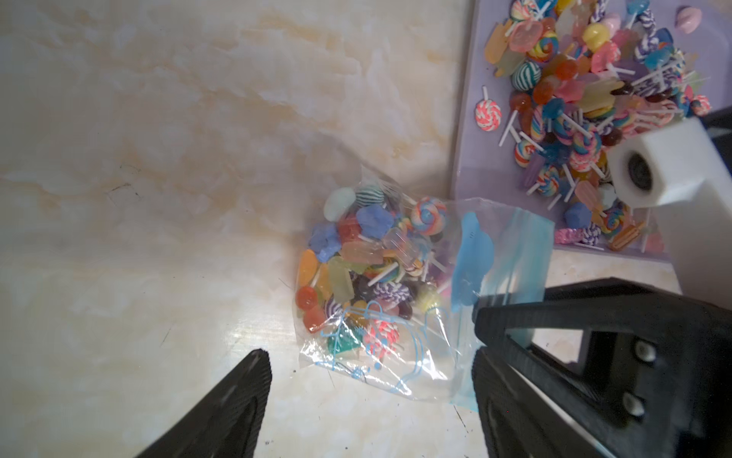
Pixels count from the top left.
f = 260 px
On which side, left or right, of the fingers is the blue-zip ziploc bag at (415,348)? Right
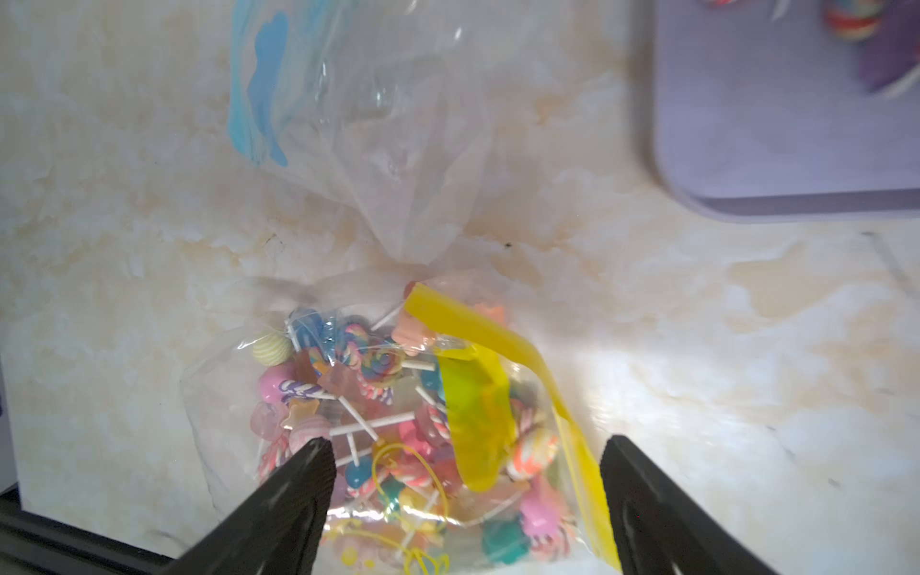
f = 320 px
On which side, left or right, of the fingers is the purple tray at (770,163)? Right
